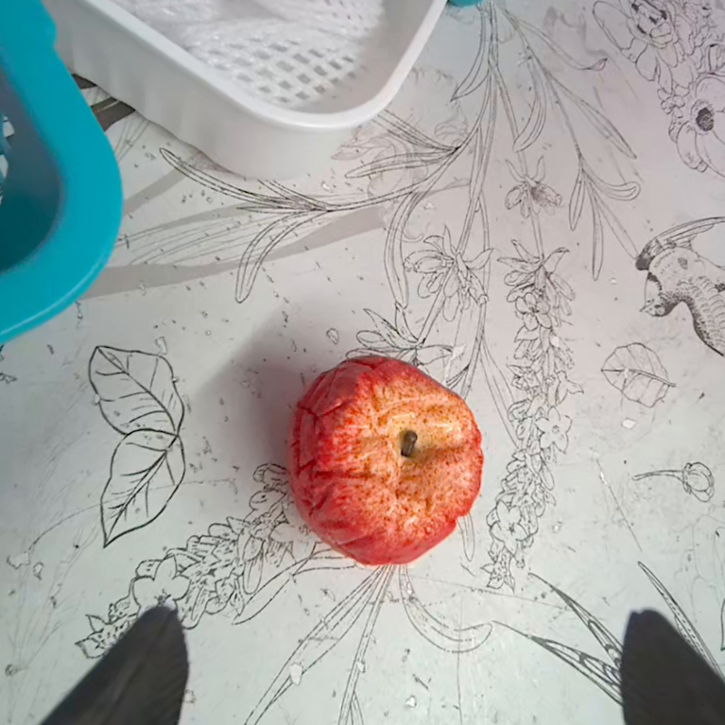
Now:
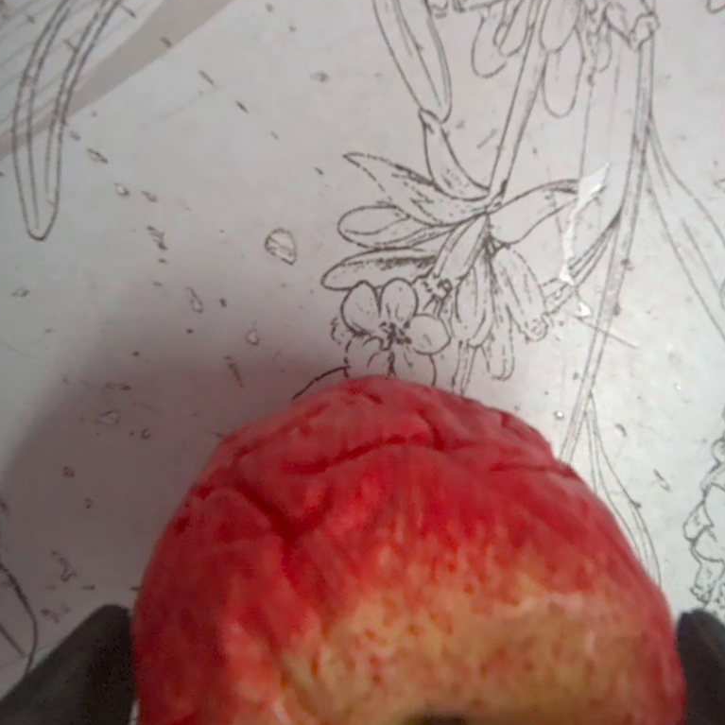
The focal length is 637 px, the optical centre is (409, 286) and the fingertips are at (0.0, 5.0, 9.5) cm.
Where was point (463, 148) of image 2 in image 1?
[410, 321]
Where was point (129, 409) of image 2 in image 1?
[255, 382]
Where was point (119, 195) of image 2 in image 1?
[274, 295]
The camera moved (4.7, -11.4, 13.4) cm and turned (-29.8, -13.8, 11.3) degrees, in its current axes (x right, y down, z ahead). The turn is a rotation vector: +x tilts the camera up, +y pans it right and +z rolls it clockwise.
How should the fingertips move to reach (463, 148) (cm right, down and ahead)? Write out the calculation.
Same point in image 1: (410, 321)
Lens distortion: small
Without the rotation = (410, 321) rotated by (29.8, 13.8, -11.3) degrees = (550, -56)
Parallax in y = -56 − 148 = -204 px
Pixels from centre = -56 − 286 = -342 px
Depth = (focal length × move down − pixels from centre × move ahead) / parallax = (637 × (-11.4) − (-342) × 13.4) / (-204) = (-7261.8 − (-4582.8)) / (-204) = -2679 / (-204) = 13.1 cm
Right of the camera ≈ 1.1 cm
Down from the camera ≈ -2.6 cm
From the fingertips = (right, down, depth) − fingertips = (1.1, -2.6, 13.1) − (0.0, 5.0, 9.5) = (1.1, -7.6, 3.6) cm
Between the fingers? no
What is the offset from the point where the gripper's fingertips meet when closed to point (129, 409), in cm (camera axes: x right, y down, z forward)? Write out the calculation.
Same point in image 1: (255, 382)
Lens distortion: small
Without the rotation = (255, 382) rotated by (29.8, 13.8, -11.3) degrees = (398, 56)
Parallax in y = 56 − 409 = -353 px
Pixels from centre = 56 − 286 = -230 px
Depth = (focal length × move down − pixels from centre × move ahead) / parallax = (637 × (-11.4) − (-230) × 13.4) / (-353) = (-7261.8 − (-3082)) / (-353) = -4179.8 / (-353) = 11.8 cm
Right of the camera ≈ -5.2 cm
Down from the camera ≈ 2.1 cm
From the fingertips = (right, down, depth) − fingertips = (-5.2, 2.1, 11.8) − (0.0, 5.0, 9.5) = (-5.2, -2.9, 2.3) cm
Between the fingers? no
